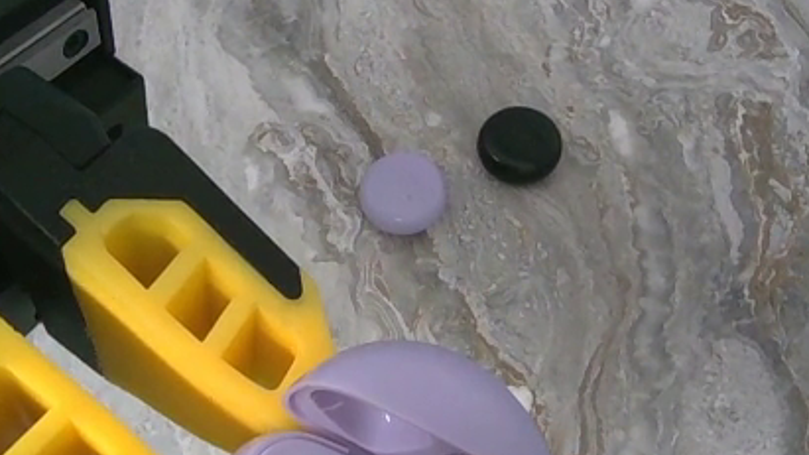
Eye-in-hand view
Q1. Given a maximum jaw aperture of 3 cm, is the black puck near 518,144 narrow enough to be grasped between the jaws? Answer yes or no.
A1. No

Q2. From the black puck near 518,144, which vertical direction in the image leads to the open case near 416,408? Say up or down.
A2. Down

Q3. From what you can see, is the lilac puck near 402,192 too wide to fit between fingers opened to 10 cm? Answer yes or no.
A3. No

